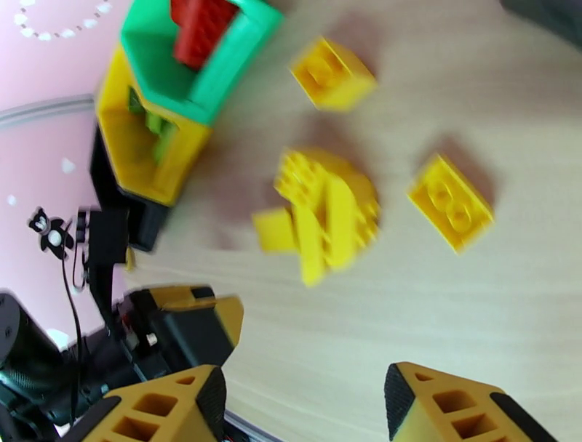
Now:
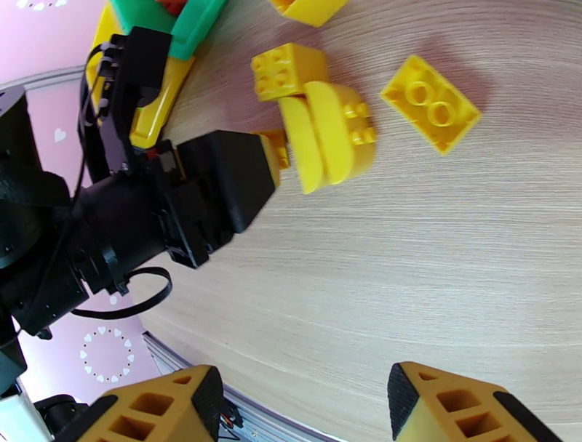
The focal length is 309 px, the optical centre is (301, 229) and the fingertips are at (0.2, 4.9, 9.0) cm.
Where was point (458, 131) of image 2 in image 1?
[472, 230]
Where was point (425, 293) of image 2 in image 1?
[435, 353]
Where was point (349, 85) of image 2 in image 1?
[371, 175]
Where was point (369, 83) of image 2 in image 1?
[389, 175]
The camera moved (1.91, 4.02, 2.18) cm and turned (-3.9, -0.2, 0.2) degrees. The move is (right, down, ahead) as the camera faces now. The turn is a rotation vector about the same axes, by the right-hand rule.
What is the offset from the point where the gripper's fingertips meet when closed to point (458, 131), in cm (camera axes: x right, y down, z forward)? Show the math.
Match in image 1: (472, 230)
Lens distortion: too large to triangulate
Estimated depth ≈ 13.2 cm
Right of the camera ≈ 7.9 cm
Down from the camera ≈ -4.9 cm
From the fingertips = (right, down, depth) − fingertips = (7.9, -4.9, 13.2) − (0.2, 4.9, 9.0) = (7.7, -9.8, 4.2) cm
Between the fingers? no
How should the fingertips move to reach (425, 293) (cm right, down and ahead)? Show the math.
Match in image 1: (435, 353)
Lens distortion: too large to triangulate
Estimated depth ≈ 19.4 cm
Right of the camera ≈ 8.5 cm
Down from the camera ≈ 4.4 cm
From the fingertips = (right, down, depth) − fingertips = (8.5, 4.4, 19.4) − (0.2, 4.9, 9.0) = (8.3, -0.5, 10.4) cm
Between the fingers? no
